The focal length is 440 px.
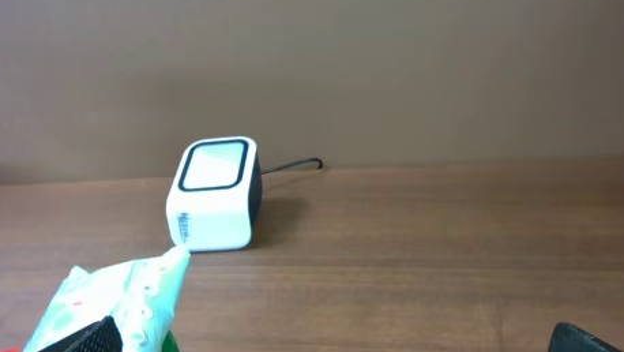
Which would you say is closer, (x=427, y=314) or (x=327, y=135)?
(x=427, y=314)

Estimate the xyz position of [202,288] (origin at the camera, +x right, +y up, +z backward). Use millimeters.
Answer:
(-104, -107, -424)

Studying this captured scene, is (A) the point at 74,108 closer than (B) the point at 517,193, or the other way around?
(B) the point at 517,193

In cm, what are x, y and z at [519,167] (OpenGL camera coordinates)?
(27.3, 1.2, -56.6)

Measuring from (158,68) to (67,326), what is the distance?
460 millimetres

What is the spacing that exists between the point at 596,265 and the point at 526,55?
27.6cm

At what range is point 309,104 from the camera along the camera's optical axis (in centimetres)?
60.8

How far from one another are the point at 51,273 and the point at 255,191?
235mm

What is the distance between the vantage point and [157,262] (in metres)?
0.275

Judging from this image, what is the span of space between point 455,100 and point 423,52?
0.250ft

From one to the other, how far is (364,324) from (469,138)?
0.337 metres

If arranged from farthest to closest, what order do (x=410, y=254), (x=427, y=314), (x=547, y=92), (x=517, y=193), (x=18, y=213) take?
(x=18, y=213) → (x=547, y=92) → (x=517, y=193) → (x=410, y=254) → (x=427, y=314)

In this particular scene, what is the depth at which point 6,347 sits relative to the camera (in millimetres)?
389

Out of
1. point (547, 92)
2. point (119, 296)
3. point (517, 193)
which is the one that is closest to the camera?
point (119, 296)

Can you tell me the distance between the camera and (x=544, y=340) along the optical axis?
311mm

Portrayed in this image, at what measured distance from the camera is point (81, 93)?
66.2 centimetres

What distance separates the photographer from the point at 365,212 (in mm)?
512

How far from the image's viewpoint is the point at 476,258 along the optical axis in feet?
1.335

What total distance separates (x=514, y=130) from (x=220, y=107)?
0.404 metres

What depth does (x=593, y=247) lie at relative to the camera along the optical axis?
0.397 m

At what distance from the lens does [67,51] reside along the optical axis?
0.637 metres

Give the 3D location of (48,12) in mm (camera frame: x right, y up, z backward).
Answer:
(-358, 222, -618)

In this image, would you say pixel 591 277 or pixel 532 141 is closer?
pixel 591 277
